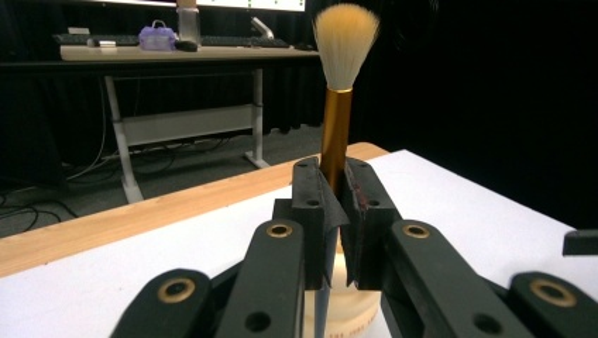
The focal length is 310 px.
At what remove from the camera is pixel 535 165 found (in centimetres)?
97.2

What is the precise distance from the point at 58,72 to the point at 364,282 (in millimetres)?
1044

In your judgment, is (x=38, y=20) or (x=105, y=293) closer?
(x=105, y=293)

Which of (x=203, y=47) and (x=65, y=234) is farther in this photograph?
(x=203, y=47)

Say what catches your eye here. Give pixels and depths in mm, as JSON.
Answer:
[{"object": "makeup brush", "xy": [340, 85], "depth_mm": 90}]

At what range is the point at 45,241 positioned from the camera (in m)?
0.366

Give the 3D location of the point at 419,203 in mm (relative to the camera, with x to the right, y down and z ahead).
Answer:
(183, 52, 466)

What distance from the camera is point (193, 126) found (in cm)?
169.4

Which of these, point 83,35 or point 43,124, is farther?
point 43,124

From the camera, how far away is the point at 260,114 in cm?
183.1

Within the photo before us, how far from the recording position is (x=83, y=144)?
1664mm

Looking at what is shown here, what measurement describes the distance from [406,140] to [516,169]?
480 millimetres

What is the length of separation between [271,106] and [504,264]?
6.748ft

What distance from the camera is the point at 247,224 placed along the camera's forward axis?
39.5 cm

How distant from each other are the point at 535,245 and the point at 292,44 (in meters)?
1.976

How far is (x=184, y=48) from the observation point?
3.827 ft

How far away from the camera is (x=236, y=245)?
36.0 centimetres

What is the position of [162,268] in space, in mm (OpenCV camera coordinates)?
(-144, 105, 322)
